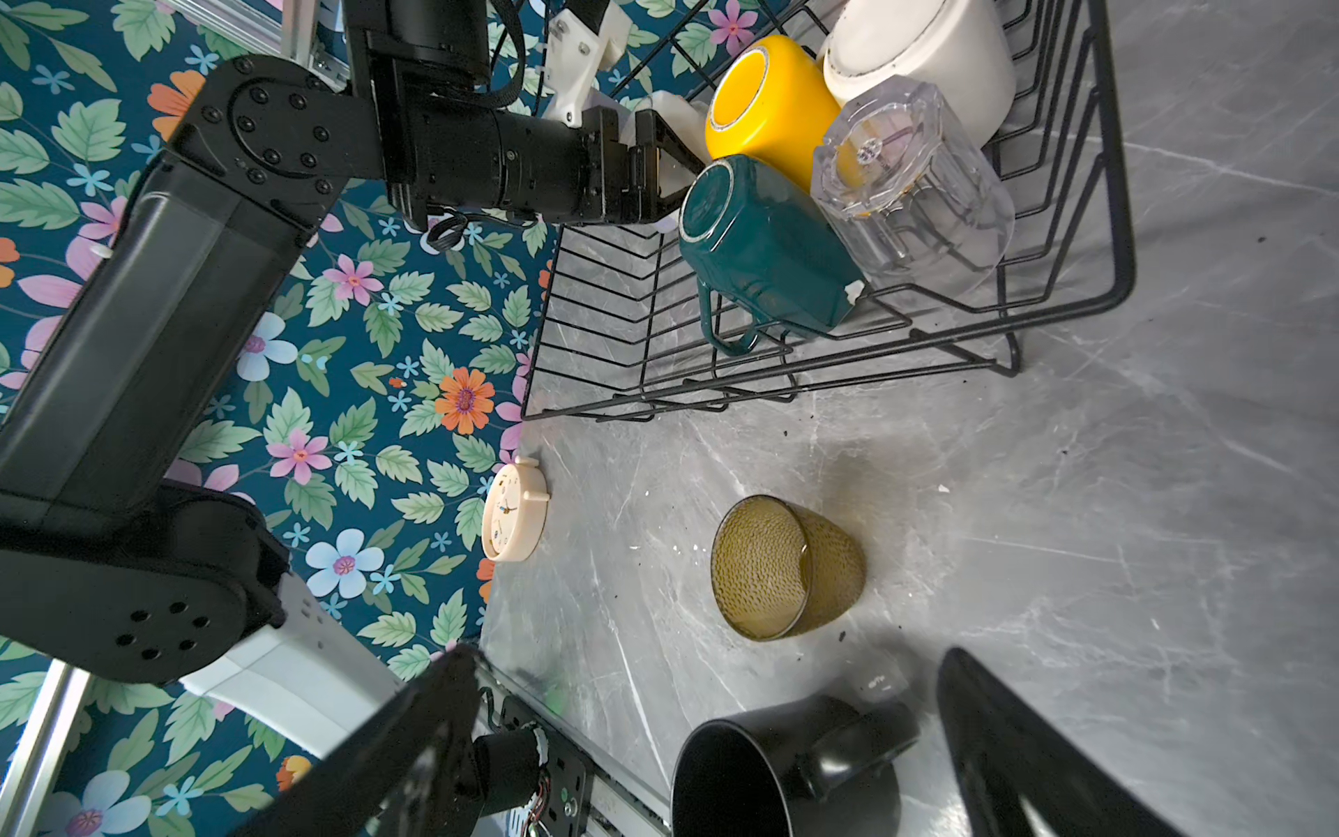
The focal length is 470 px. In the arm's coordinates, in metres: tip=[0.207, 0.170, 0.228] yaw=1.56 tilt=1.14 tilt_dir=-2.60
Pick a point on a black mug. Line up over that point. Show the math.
Black mug: at (778, 771)
Going straight down, the gripper lands at: (1031, 643)
Error right in the picture ≈ -0.086 m
Error up in the picture ≈ -0.048 m
Picture right, in the arm's axes = (cos(yaw), sin(yaw)) = (cos(1.56), sin(1.56)) = (0.011, 1.000)
Picture up, in the arm's axes = (-sin(yaw), cos(yaw)) = (-1.000, 0.011)
Move = error right * picture right + error up * picture up = -0.086 * (0.011, 1.000) + (-0.048) * (-1.000, 0.011) = (0.047, -0.087) m
Goal = tip + move = (0.207, 0.170) + (0.047, -0.087) = (0.254, 0.083) m
Length of the move = sqrt(0.047^2 + (-0.087)^2) = 0.099 m
Lined up before the move (within 0.02 m)? 0.099 >= 0.02, so no
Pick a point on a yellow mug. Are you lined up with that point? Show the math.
Yellow mug: at (774, 111)
Going straight down, the gripper lands at: (1031, 643)
Error right in the picture ≈ -0.031 m
Error up in the picture ≈ 0.272 m
Picture right, in the arm's axes = (cos(yaw), sin(yaw)) = (cos(1.56), sin(1.56)) = (0.011, 1.000)
Picture up, in the arm's axes = (-sin(yaw), cos(yaw)) = (-1.000, 0.011)
Move = error right * picture right + error up * picture up = -0.031 * (0.011, 1.000) + 0.272 * (-1.000, 0.011) = (-0.272, -0.028) m
Goal = tip + move = (0.207, 0.170) + (-0.272, -0.028) = (-0.065, 0.142) m
Length of the move = sqrt((-0.272)^2 + (-0.028)^2) = 0.273 m
Lined up (within 0.02 m)? 0.273 >= 0.02, so no
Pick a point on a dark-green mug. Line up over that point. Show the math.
Dark-green mug: at (760, 245)
Going straight down, the gripper lands at: (1031, 643)
Error right in the picture ≈ -0.052 m
Error up in the picture ≈ 0.191 m
Picture right, in the arm's axes = (cos(yaw), sin(yaw)) = (cos(1.56), sin(1.56)) = (0.011, 1.000)
Picture up, in the arm's axes = (-sin(yaw), cos(yaw)) = (-1.000, 0.011)
Move = error right * picture right + error up * picture up = -0.052 * (0.011, 1.000) + 0.191 * (-1.000, 0.011) = (-0.192, -0.050) m
Goal = tip + move = (0.207, 0.170) + (-0.192, -0.050) = (0.015, 0.120) m
Length of the move = sqrt((-0.192)^2 + (-0.050)^2) = 0.198 m
Lined up before the move (within 0.02 m)? 0.198 >= 0.02, so no
